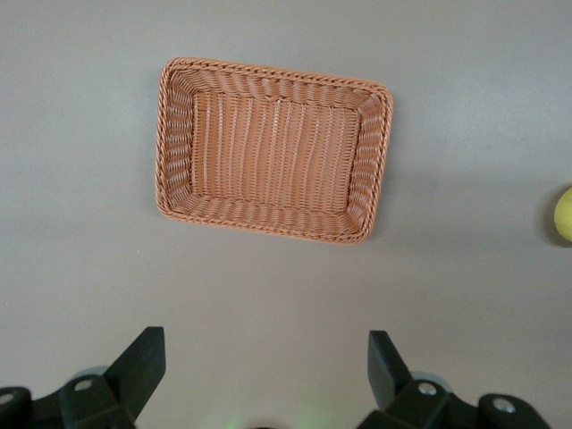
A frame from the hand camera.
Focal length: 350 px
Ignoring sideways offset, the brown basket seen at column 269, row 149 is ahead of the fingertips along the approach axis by 41.3 cm.
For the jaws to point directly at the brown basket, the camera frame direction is up.
